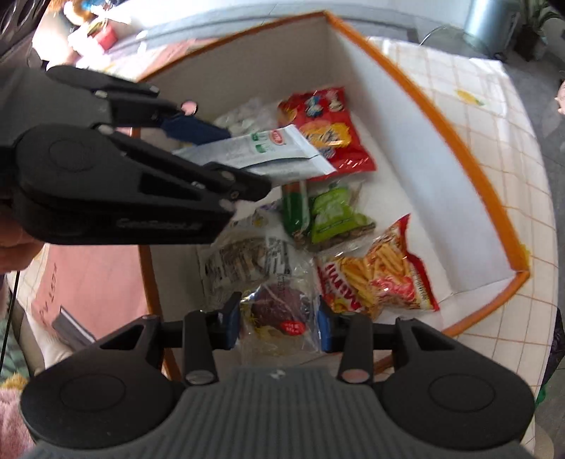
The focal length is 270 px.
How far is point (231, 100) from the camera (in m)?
0.27
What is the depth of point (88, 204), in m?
0.06
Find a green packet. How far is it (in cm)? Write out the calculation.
Location: (336, 222)
Opposite edges: (327, 191), (345, 241)
Size in the image = sqrt((345 - 327)^2 + (241 - 191)^2) = 53 px
Real size: about 4.3 cm
Distance = focal length * real size / size in the image = 270 * 4.3 / 53 = 21.9 cm
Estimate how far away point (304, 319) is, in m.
0.13
